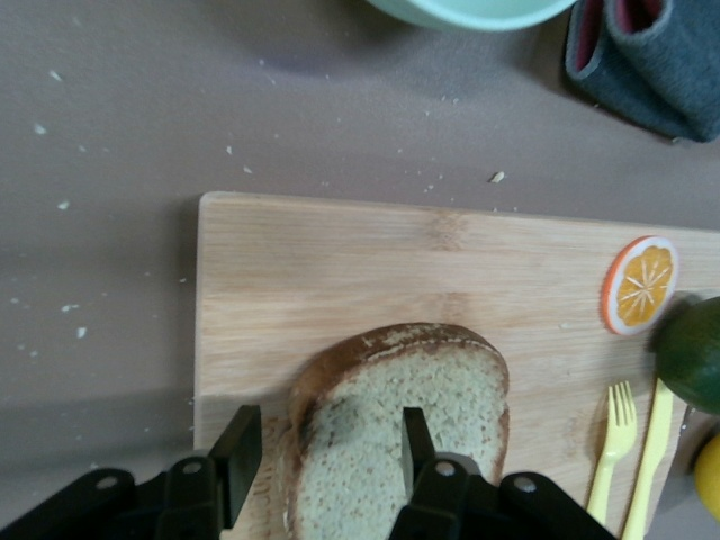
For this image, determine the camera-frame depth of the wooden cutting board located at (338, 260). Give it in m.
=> about 0.171 m
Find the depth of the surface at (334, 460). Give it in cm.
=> about 17.2 cm
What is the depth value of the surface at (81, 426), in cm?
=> about 16.2 cm
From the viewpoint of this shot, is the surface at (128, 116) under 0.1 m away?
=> no
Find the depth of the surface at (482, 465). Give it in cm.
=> about 20.6 cm
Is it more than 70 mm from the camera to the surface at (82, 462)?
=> yes
